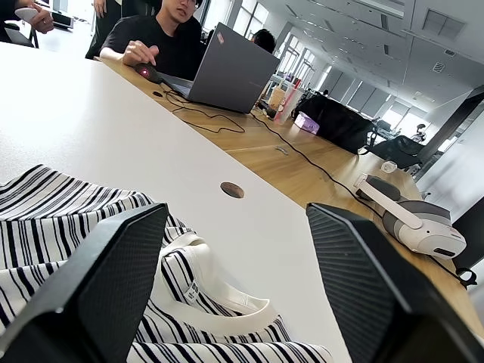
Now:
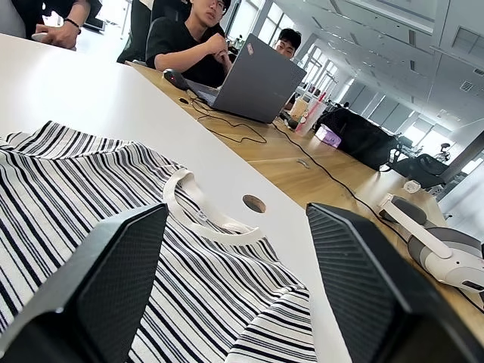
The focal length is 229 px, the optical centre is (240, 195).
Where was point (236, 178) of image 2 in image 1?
[214, 166]
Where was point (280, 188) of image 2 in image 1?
[259, 174]
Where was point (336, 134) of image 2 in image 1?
[314, 120]
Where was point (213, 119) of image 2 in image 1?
[189, 110]
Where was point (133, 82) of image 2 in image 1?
[103, 78]
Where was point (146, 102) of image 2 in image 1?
[118, 97]
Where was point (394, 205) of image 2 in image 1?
[369, 184]
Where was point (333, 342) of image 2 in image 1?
[309, 309]
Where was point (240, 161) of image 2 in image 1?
[217, 151]
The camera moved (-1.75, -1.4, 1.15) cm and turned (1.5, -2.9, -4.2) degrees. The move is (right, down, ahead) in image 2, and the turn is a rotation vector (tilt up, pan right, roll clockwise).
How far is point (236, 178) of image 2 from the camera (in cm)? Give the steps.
Match in image 1: (214, 166)
Lens distortion: small
Corrected for the turn = (214, 166) rotated by (-1.5, 2.9, 4.2) degrees = (228, 171)
Parallax in x = 228 - 236 = -8 px, too small to triangulate
Depth ≈ 45.4 cm
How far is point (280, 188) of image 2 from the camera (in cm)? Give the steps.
Match in image 1: (259, 174)
Lens distortion: small
Corrected for the turn = (259, 174) rotated by (-1.5, 2.9, 4.2) degrees = (272, 182)
Parallax in x = 272 - 280 = -8 px, too small to triangulate
Depth ≈ 51.9 cm
